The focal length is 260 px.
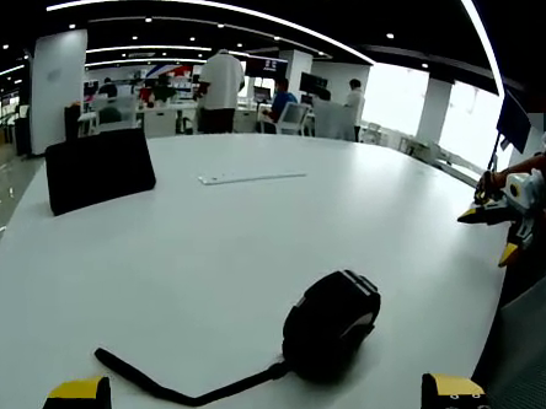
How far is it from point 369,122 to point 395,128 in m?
0.664

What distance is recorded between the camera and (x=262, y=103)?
3.560m

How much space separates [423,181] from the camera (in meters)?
1.044

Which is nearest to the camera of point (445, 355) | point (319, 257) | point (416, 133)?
point (445, 355)

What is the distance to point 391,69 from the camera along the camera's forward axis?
4.873 metres

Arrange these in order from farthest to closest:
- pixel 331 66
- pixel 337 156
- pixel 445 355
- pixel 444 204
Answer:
pixel 331 66
pixel 337 156
pixel 444 204
pixel 445 355

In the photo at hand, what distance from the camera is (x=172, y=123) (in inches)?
118.79

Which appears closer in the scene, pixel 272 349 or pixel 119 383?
pixel 119 383

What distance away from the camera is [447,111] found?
4162mm

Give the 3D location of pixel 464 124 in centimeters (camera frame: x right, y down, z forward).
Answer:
(360.3, -173.3, 391.4)

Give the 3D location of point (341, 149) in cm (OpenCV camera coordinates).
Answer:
(33.9, -28.8, 128.1)

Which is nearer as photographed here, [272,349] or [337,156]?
[272,349]

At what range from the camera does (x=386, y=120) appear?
5.219 meters

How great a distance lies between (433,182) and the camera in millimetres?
1088

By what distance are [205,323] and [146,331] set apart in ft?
0.198

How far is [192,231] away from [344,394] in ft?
0.995

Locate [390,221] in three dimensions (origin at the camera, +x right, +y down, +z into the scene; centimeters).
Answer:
(25.6, 3.1, 53.3)

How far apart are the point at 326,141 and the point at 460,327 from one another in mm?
1259

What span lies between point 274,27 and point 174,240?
5681mm

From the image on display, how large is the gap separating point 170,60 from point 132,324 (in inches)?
274.82

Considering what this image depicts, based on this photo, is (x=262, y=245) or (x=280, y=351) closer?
(x=280, y=351)

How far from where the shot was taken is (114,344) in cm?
18.5

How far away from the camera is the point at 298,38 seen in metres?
4.946
